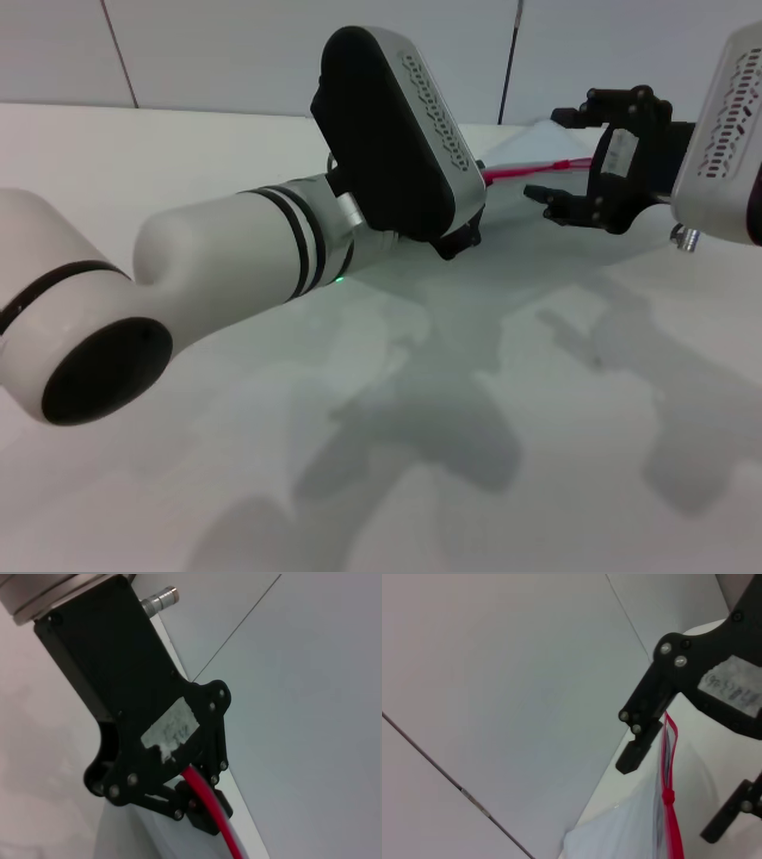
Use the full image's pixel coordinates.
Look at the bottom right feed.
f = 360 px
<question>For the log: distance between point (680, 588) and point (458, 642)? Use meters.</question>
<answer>0.473 meters</answer>
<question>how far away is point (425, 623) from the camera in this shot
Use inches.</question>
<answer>13.7 inches</answer>
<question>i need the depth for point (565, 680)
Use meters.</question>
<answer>0.467 meters</answer>
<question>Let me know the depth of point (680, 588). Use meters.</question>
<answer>0.676 meters</answer>
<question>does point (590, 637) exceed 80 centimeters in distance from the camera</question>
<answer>nope</answer>
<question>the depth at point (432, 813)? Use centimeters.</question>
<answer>34.5 centimeters</answer>
